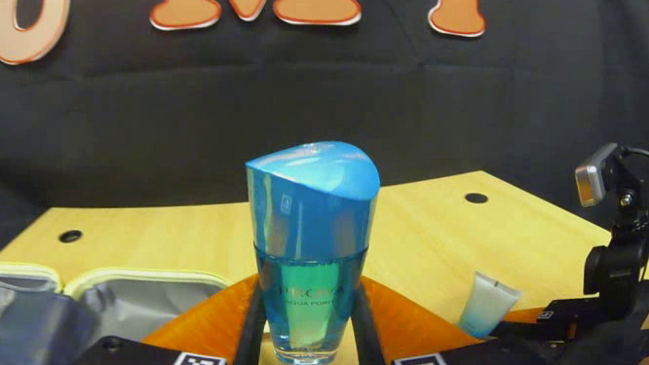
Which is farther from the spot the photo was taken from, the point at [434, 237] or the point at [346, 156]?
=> The point at [434, 237]
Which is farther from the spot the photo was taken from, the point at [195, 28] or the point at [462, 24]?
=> The point at [462, 24]
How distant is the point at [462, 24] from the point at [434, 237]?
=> Approx. 51.6 centimetres
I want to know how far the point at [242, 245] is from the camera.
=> Approx. 51.4 centimetres
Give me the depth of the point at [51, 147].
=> Approx. 47.9 centimetres
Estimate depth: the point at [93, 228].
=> Approx. 51.4 centimetres
